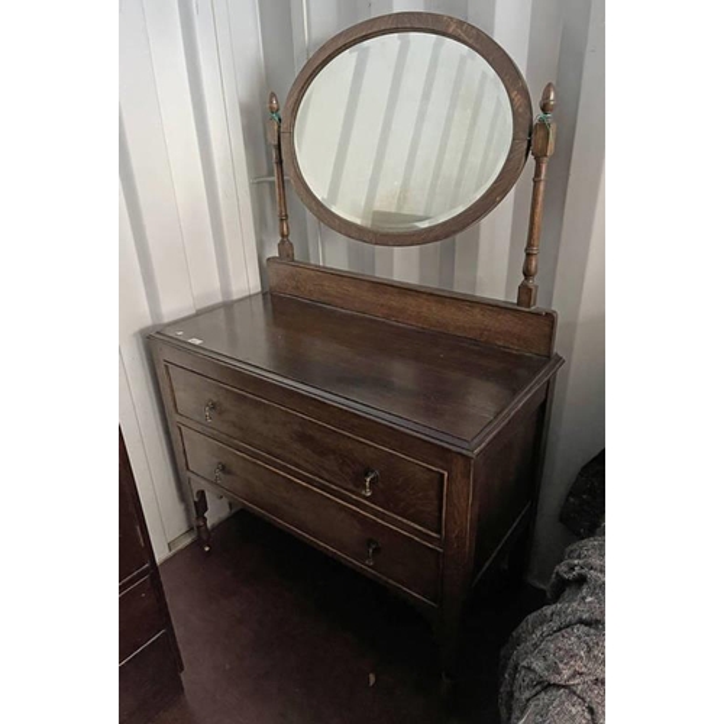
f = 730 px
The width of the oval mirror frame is 0.57 metres.
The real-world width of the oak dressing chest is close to 0.93 metres.
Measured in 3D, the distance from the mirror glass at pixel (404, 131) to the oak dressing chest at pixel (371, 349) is 0.53 metres.
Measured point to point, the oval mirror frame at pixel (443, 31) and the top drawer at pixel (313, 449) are 0.98 metres apart.
